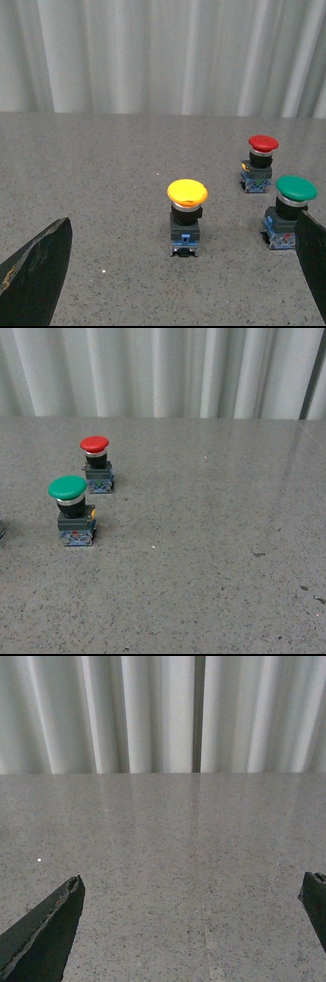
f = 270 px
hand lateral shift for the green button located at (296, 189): 133 mm right
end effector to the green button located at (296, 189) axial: 143 mm
